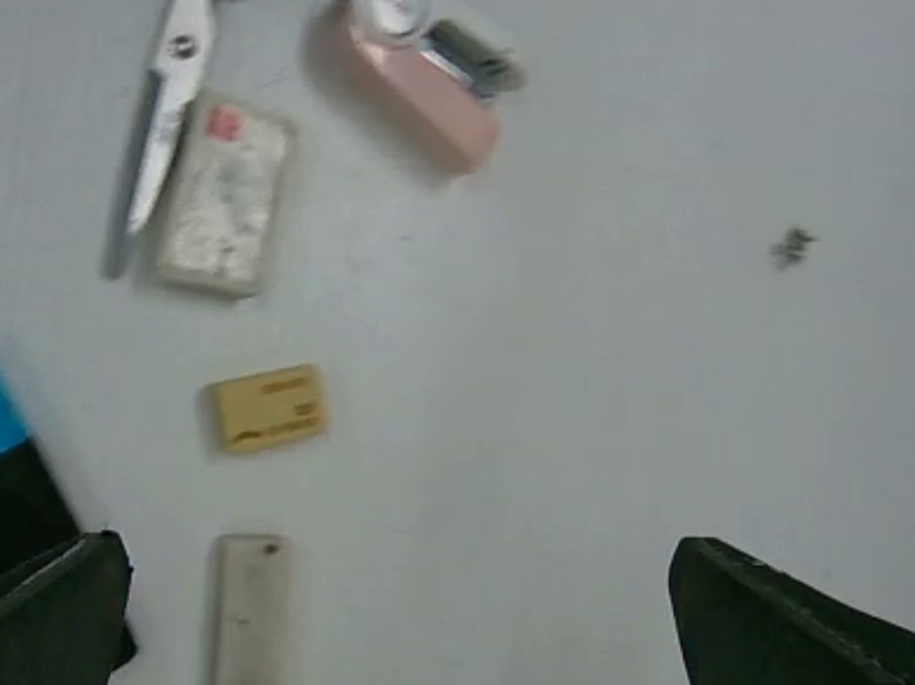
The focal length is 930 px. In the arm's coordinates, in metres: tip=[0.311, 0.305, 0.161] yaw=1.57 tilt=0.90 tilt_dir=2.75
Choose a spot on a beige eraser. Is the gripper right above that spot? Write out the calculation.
Beige eraser: pixel (273, 407)
Spot straight below the gripper: (192, 475)
Gap right in the image ≈ 0.023 m
Gap up in the image ≈ 0.021 m
Image right, in the arm's axes = (cos(yaw), sin(yaw)) = (cos(1.57), sin(1.57)) = (0.001, 1.000)
Image up, in the arm's axes = (-sin(yaw), cos(yaw)) = (-1.000, 0.001)
Move = gap right × image right + gap up × image up = 0.023 × (0.001, 1.000) + 0.021 × (-1.000, 0.001) = (-0.021, 0.023) m
Goal = tip + move = (0.311, 0.305) + (-0.021, 0.023) = (0.290, 0.328) m
Length of the move = √((-0.021)² + 0.023²) = 0.031 m
Lined up (within 0.02 m)? 0.031 ≥ 0.02, so no
